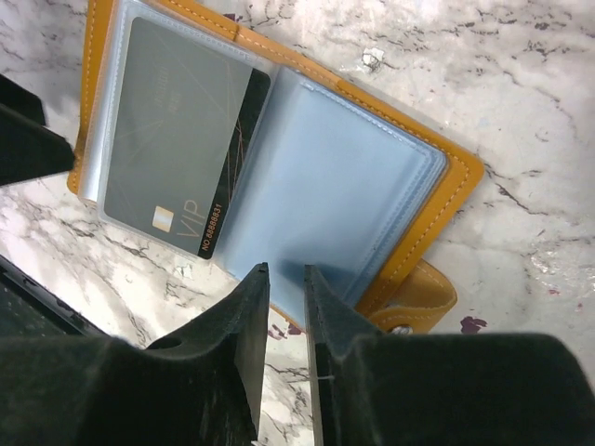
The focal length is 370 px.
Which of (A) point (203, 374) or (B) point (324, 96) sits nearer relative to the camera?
(A) point (203, 374)

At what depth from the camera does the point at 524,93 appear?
11.1 cm

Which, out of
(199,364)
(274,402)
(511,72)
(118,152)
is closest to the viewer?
(199,364)

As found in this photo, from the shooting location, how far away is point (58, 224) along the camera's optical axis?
0.235m

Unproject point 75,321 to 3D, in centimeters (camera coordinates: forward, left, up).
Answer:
(27.3, 17.0, -7.2)

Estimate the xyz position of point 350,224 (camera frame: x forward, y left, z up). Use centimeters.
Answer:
(13.7, -1.9, 0.0)

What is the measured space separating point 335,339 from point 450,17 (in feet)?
0.345

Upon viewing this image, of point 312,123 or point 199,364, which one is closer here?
point 199,364

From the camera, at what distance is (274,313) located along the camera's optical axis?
0.179 meters

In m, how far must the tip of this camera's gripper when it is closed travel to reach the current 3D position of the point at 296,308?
0.021

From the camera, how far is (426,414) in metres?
0.029

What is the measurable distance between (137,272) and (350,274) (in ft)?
0.452

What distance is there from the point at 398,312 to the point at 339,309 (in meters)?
0.049

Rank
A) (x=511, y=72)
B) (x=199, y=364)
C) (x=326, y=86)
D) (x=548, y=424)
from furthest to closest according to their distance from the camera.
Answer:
(x=326, y=86)
(x=511, y=72)
(x=199, y=364)
(x=548, y=424)

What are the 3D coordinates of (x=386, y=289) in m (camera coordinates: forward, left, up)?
(0.141, -0.033, -0.025)

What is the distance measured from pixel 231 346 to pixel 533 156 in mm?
107

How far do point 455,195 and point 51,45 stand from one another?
214 millimetres

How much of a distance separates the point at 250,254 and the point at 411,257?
0.224 feet

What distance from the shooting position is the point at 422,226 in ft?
0.428

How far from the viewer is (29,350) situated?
0.033 m

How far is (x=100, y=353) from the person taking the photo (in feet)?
0.126

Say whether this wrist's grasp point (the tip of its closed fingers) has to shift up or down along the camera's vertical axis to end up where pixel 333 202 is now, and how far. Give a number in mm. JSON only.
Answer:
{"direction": "up", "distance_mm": 28}

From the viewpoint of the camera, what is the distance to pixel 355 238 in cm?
13.8

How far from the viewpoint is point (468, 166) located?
0.395ft

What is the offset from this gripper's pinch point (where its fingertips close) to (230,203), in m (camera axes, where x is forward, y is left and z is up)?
(0.005, 0.024, 0.029)

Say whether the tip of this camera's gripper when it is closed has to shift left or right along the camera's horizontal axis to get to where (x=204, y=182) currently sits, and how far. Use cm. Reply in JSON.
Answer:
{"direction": "left", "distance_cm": 3.4}

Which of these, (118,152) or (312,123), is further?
(118,152)
